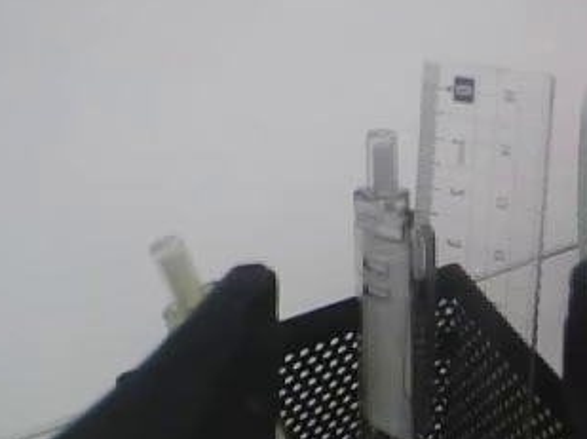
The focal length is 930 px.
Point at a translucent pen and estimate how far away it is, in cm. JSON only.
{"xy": [380, 322], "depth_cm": 17.5}
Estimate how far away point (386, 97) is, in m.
0.476
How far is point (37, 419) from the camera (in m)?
0.290
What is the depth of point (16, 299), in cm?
33.5
